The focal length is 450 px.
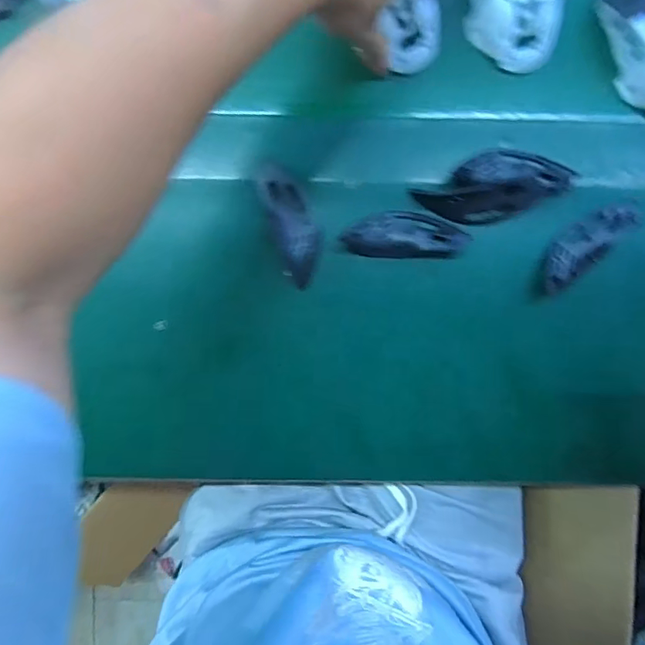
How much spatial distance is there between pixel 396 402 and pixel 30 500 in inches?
10.52

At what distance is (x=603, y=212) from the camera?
1.129 ft

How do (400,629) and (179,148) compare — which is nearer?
(179,148)

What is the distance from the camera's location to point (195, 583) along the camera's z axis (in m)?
0.46

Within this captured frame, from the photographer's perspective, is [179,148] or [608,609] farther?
[608,609]

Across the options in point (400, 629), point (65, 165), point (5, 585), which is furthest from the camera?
point (400, 629)

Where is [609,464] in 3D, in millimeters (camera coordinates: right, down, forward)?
(252, 125, 379)

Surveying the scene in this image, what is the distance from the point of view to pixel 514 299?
1.169 feet

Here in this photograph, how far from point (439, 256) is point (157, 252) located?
0.23m

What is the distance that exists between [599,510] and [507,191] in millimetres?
321

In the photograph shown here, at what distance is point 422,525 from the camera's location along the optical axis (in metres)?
0.43

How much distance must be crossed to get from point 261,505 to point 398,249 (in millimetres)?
278

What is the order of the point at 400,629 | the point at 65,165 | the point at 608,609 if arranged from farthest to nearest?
the point at 608,609, the point at 400,629, the point at 65,165

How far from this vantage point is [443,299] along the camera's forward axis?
36.5 centimetres

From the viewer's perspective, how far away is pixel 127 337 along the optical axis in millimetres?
377

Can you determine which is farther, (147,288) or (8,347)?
(147,288)

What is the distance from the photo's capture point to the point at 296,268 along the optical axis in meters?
0.36

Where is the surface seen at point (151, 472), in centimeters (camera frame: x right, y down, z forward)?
(-13.5, 12.0, 37.5)

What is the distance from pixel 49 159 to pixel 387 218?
0.786ft

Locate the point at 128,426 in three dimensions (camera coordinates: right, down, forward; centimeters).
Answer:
(-15.3, 8.3, 37.5)

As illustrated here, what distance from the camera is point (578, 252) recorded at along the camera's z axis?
13.68 inches

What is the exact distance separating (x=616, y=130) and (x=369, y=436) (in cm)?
32.7

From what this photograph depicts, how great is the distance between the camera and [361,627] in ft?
1.13
